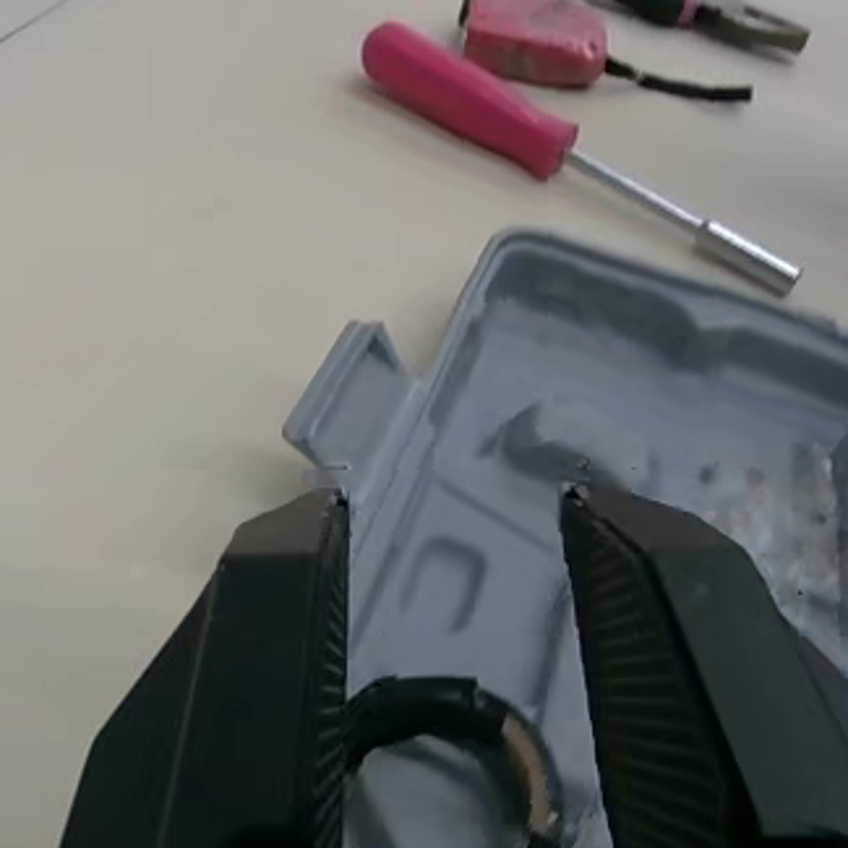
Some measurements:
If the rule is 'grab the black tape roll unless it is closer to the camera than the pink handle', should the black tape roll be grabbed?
no
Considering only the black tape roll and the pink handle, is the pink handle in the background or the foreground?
the background
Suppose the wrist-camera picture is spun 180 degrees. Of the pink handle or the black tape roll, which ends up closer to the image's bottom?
the pink handle
